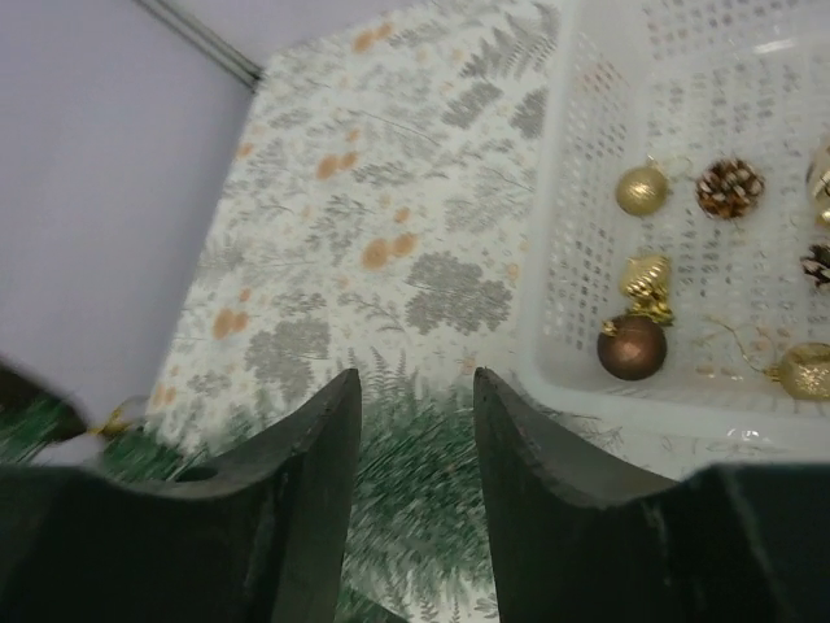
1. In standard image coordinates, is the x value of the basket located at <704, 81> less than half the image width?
no
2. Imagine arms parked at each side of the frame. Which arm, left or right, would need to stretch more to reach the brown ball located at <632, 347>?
left
